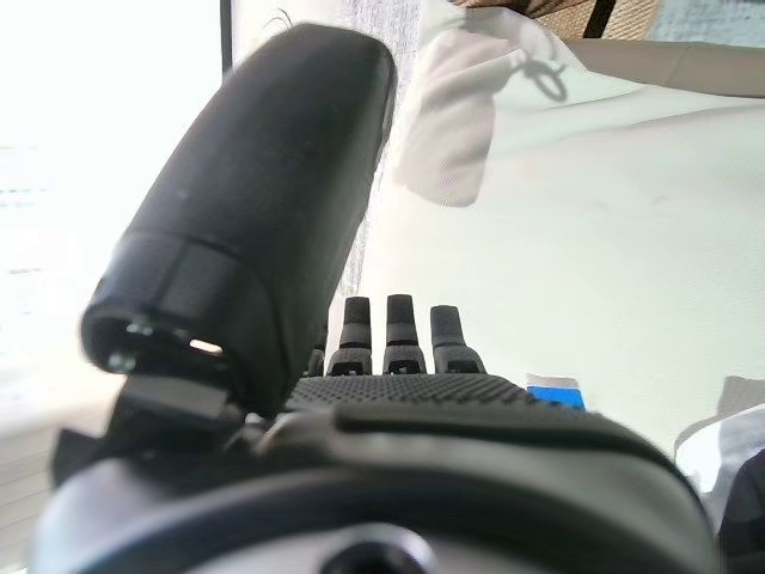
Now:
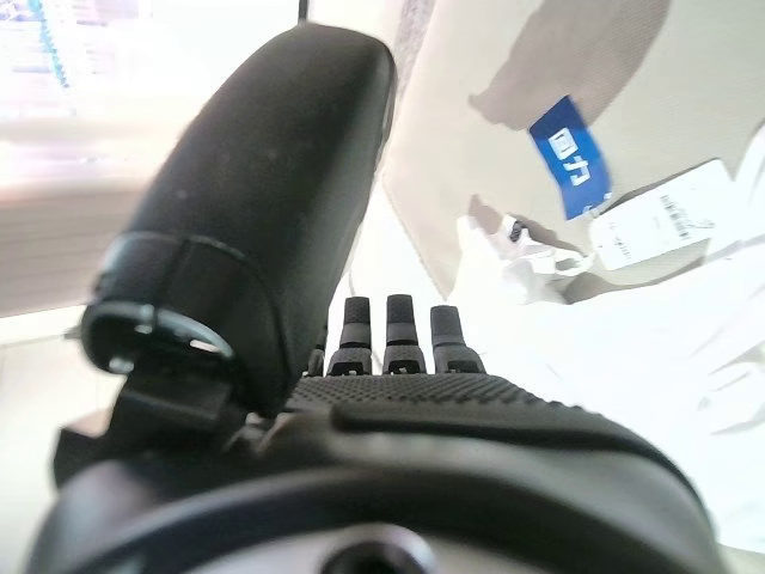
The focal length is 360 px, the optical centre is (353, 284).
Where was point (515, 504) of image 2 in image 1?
on the gripper
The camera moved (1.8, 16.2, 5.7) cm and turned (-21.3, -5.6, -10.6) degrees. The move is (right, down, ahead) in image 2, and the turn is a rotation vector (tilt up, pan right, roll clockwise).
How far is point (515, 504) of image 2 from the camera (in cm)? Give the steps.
In image 1: it moves with the camera, so can't triangulate
Depth by eye ≈ 4.9 cm
